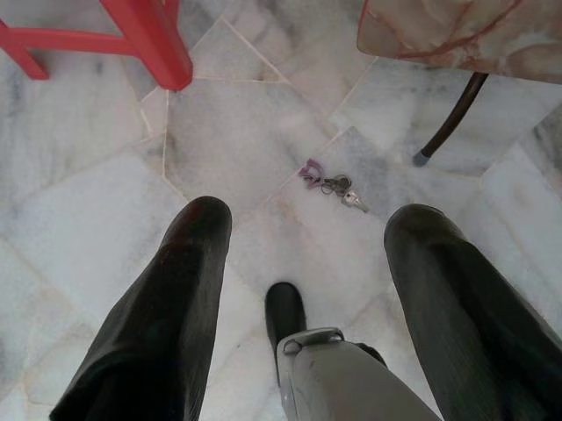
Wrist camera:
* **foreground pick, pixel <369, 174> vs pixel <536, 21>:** Pixel <536, 21>
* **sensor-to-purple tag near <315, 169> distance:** 700 mm
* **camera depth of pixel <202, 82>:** 730 mm
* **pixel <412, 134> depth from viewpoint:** 714 mm
